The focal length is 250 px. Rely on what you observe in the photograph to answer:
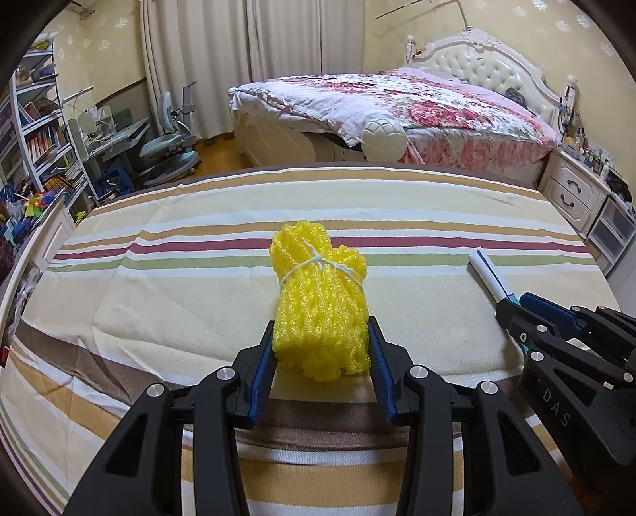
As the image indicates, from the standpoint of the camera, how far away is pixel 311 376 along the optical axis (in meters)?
0.098

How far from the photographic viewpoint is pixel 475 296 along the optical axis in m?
0.144

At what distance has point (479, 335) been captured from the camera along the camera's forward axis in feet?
0.411

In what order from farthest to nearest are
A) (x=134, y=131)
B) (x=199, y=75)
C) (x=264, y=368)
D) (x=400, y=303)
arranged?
(x=199, y=75) → (x=134, y=131) → (x=400, y=303) → (x=264, y=368)

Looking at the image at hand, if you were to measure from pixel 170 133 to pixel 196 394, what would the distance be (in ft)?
7.397

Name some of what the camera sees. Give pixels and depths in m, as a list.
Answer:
- bed [398, 107]: 0.478 m
- desk chair [171, 147]: 1.520 m
- striped tablecloth [199, 302]: 0.152 m

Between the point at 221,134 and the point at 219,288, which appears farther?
the point at 221,134

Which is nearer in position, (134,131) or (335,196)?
(335,196)

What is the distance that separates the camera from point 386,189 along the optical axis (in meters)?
0.234

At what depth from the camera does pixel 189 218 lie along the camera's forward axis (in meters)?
0.220

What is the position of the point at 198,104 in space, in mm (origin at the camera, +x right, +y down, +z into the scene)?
(-1256, -1654, 1846)

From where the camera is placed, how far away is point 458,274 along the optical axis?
0.158 meters

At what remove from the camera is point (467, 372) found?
111mm

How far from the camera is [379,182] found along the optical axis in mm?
245

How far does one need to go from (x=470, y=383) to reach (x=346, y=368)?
0.256ft

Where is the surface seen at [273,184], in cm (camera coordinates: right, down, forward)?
(-5.2, -8.9, 25.1)

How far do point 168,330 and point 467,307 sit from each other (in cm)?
19.9

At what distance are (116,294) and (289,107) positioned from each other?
2.415 feet
